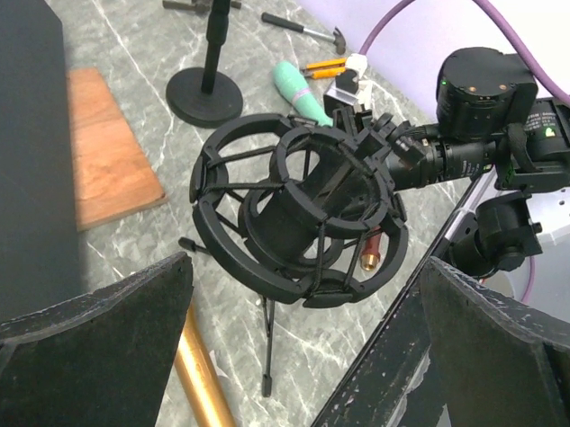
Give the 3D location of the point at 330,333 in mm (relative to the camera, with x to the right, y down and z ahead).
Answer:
(56, 148, 471)

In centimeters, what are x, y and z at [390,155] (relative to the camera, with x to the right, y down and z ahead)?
(9.4, -5.1, 33.8)

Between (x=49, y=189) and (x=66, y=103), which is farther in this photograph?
(x=66, y=103)

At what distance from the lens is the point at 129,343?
10.4 centimetres

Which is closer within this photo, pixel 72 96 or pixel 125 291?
pixel 125 291

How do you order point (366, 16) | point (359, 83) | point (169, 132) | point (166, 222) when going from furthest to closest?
point (366, 16) → point (169, 132) → point (166, 222) → point (359, 83)

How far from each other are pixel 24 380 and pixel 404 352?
484mm

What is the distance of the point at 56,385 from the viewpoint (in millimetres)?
77

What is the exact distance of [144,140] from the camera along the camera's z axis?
0.53 metres

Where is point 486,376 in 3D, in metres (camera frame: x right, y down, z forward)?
(0.047, 0.038, 0.085)

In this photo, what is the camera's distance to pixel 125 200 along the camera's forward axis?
18.49 inches

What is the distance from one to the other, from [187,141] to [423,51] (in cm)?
47.5

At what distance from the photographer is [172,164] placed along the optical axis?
0.53 meters

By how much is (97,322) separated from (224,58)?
0.63 m

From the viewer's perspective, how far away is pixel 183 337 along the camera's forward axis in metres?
0.39

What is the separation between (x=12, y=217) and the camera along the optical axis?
330mm

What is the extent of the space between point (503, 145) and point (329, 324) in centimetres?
28.5

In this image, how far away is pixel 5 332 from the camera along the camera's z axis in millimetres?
80

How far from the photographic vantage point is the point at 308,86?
625 mm

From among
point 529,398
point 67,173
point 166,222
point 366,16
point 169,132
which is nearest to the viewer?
point 529,398

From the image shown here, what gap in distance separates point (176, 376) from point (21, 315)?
159 mm

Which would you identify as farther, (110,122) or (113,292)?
(110,122)

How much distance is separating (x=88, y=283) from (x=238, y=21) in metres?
0.52
